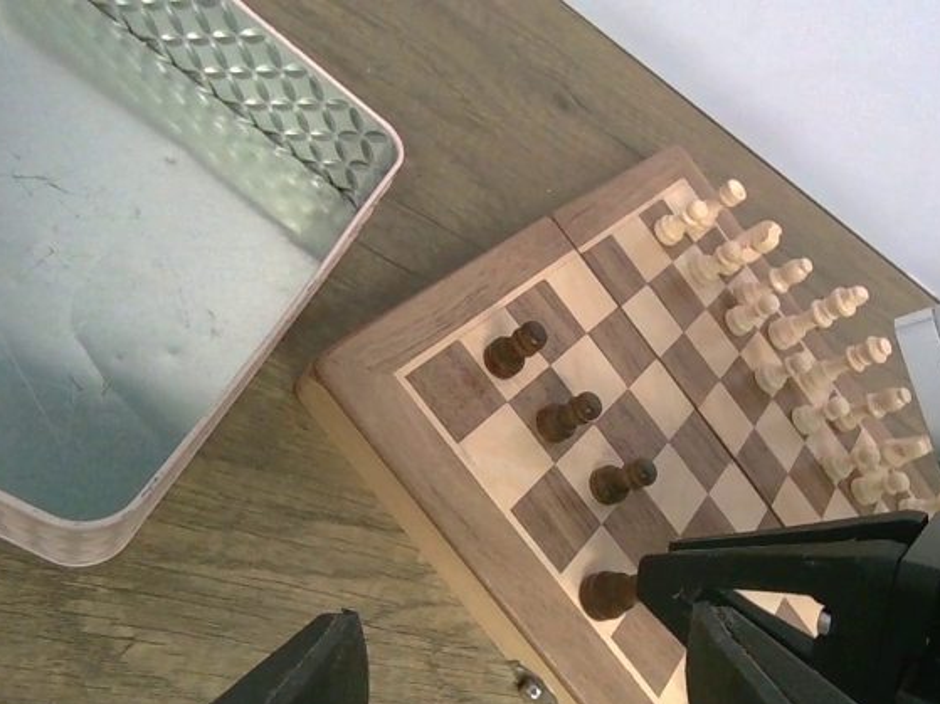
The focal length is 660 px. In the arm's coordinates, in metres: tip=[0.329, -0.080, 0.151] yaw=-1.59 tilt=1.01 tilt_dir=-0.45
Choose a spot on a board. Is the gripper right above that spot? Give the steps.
Board: pixel (496, 504)
Spot straight below the gripper: (280, 688)
Gap right in the image ≈ 0.062 m
Gap up in the image ≈ 0.061 m
Image right, in the arm's axes = (cos(yaw), sin(yaw)) = (cos(-1.59), sin(-1.59)) = (-0.019, -1.000)
Image up, in the arm's axes = (-sin(yaw), cos(yaw)) = (1.000, -0.019)
Move = gap right * image right + gap up * image up = 0.062 * (-0.019, -1.000) + 0.061 * (1.000, -0.019) = (0.060, -0.063) m
New position = tip + move = (0.329, -0.080) + (0.060, -0.063) = (0.389, -0.143) m
Length of the move = sqrt(0.060^2 + (-0.063)^2) = 0.087 m
Lined up (within 0.02 m)? 0.087 >= 0.02, so no
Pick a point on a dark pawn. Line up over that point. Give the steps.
Dark pawn: pixel (505, 357)
Spot straight below the gripper: (280, 688)
Gap right in the image ≈ 0.057 m
Gap up in the image ≈ 0.115 m
Image right, in the arm's axes = (cos(yaw), sin(yaw)) = (cos(-1.59), sin(-1.59)) = (-0.019, -1.000)
Image up, in the arm's axes = (-sin(yaw), cos(yaw)) = (1.000, -0.019)
Move = gap right * image right + gap up * image up = 0.057 * (-0.019, -1.000) + 0.115 * (1.000, -0.019) = (0.114, -0.059) m
New position = tip + move = (0.329, -0.080) + (0.114, -0.059) = (0.443, -0.139) m
Length of the move = sqrt(0.114^2 + (-0.059)^2) = 0.128 m
Already lined up (within 0.02 m)? 0.128 >= 0.02, so no
